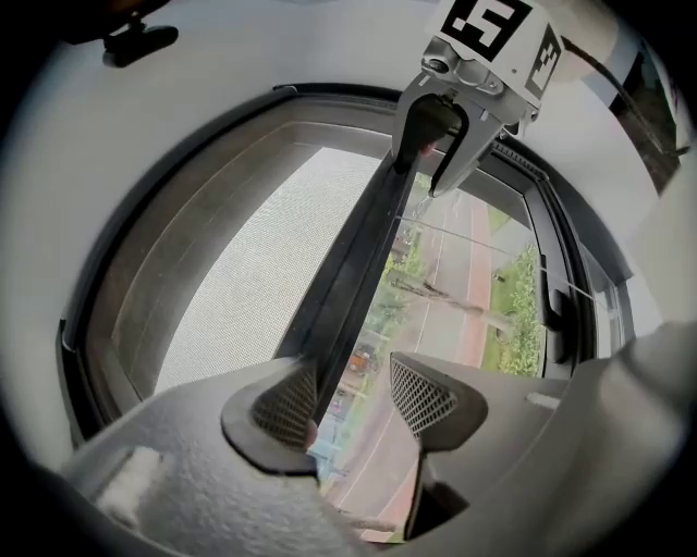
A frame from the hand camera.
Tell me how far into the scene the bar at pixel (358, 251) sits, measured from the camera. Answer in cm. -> 11.4cm
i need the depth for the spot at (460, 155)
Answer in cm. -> 10.7cm
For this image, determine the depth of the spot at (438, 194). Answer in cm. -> 14.0cm
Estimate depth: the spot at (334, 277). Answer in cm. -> 10.6cm
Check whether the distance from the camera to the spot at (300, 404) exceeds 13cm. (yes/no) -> No
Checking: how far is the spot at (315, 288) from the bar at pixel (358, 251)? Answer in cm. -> 3.9cm
